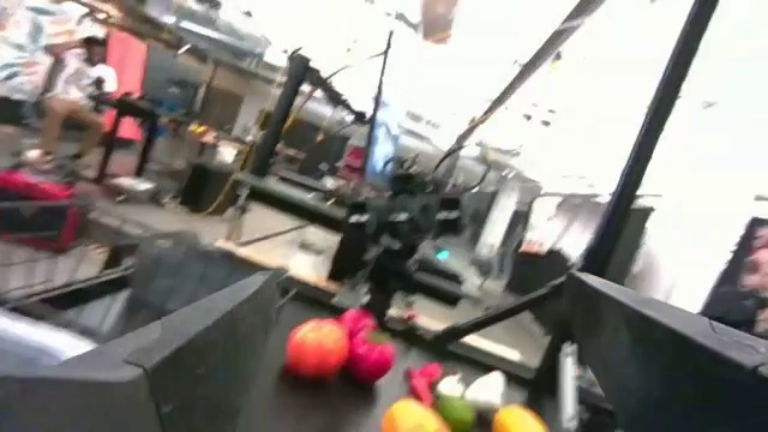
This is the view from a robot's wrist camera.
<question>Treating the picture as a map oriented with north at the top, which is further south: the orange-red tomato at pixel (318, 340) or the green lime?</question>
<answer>The green lime.</answer>
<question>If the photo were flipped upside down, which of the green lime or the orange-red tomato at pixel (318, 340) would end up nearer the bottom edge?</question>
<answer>The orange-red tomato.</answer>
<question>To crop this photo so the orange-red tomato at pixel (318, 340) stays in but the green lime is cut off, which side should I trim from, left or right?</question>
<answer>Right.</answer>
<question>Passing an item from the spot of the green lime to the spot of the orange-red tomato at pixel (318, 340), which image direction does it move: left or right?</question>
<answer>Left.</answer>
